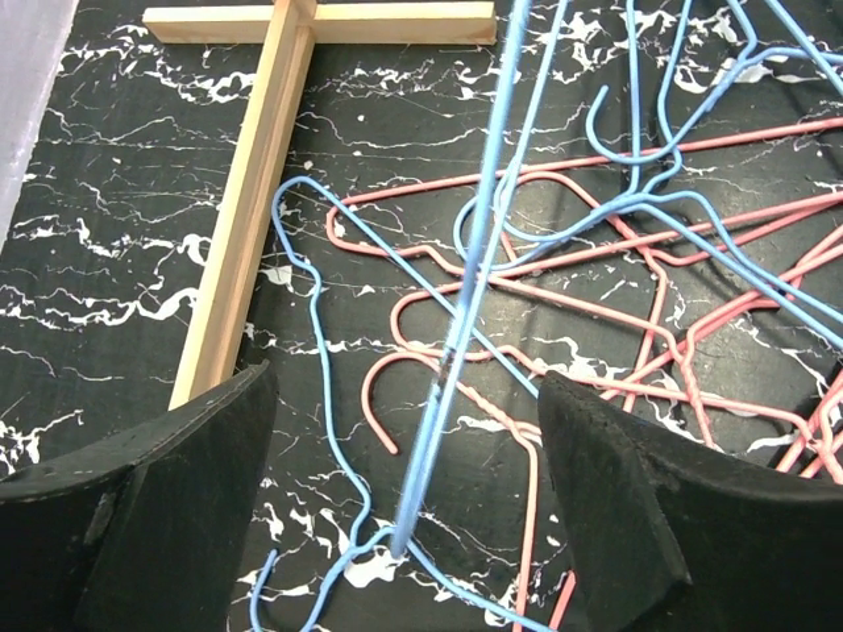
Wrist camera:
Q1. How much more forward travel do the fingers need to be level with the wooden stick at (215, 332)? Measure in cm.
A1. 11.1 cm

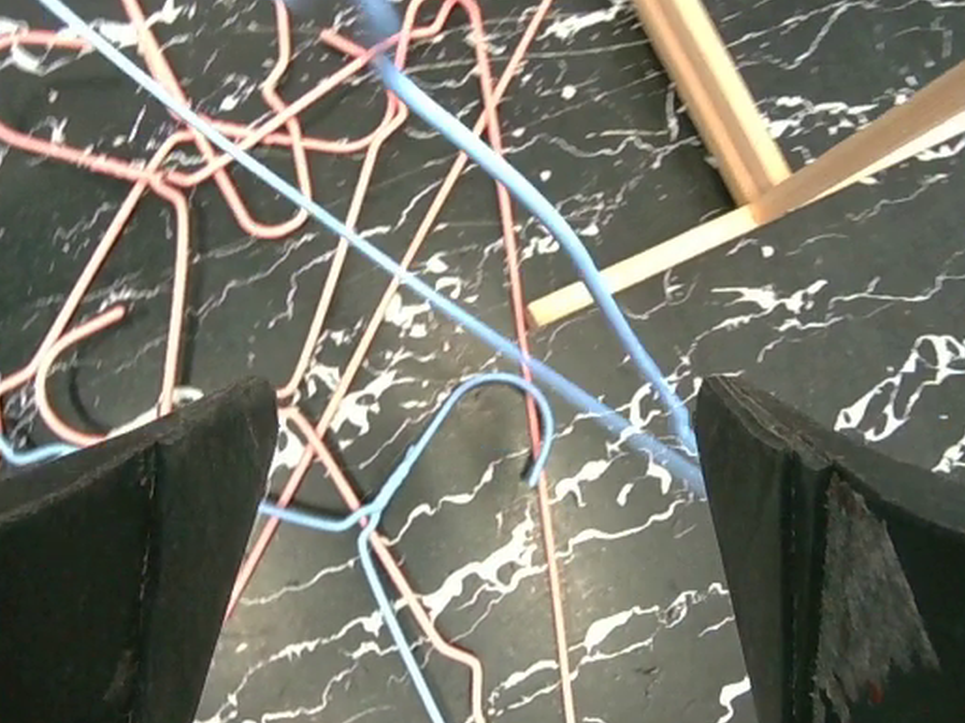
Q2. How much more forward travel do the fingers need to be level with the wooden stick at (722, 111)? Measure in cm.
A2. 22.5 cm

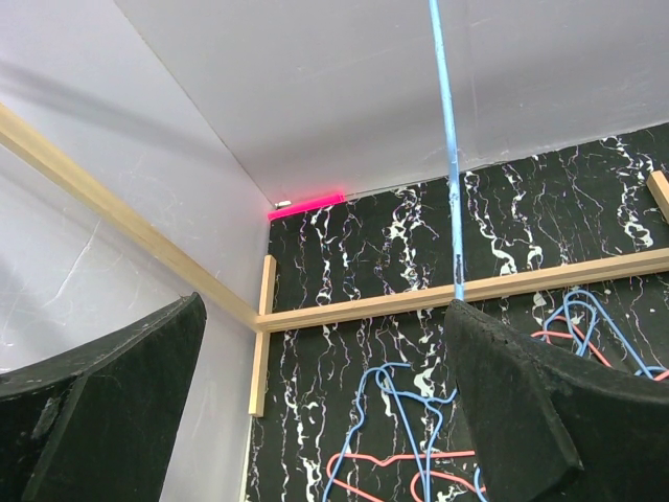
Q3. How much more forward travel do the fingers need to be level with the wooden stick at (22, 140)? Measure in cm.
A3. 20.1 cm

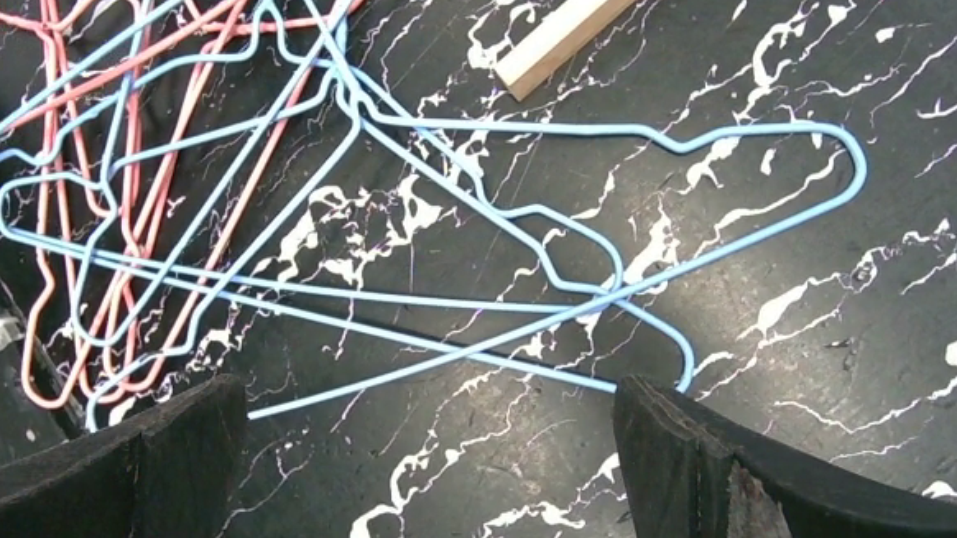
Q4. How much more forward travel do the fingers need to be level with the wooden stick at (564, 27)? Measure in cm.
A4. 19.5 cm

